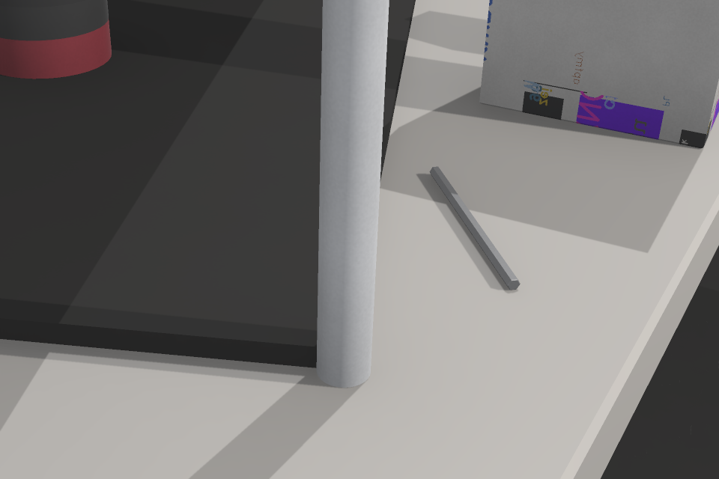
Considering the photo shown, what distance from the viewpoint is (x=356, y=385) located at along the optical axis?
0.794 ft

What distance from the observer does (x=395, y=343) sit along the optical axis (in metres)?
0.258

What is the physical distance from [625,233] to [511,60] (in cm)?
9.9

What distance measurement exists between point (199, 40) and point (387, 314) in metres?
0.205

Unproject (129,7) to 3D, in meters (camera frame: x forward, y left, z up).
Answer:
(0.464, 0.104, 0.105)

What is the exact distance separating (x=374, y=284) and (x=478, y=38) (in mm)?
258

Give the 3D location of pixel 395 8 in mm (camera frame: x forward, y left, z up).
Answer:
(477, -17, 108)

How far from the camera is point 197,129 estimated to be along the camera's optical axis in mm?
351

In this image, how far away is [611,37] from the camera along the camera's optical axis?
363mm

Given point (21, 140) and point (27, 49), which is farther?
point (27, 49)

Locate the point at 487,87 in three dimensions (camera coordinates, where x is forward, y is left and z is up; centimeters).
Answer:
(39.2, -4.9, 5.8)

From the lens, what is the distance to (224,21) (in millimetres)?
453

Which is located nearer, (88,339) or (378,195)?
(378,195)

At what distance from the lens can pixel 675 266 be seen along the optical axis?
296mm

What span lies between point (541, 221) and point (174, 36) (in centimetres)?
19.6

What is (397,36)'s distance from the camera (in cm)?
44.3

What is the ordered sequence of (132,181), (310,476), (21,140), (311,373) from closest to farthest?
(310,476)
(311,373)
(132,181)
(21,140)

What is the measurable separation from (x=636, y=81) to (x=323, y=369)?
0.612 ft

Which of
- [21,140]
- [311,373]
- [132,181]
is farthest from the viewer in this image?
[21,140]

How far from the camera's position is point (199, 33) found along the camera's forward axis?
0.438 meters

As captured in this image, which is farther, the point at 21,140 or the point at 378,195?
the point at 21,140

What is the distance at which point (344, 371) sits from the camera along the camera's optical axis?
23.9cm

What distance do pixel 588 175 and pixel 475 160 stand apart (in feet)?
0.126
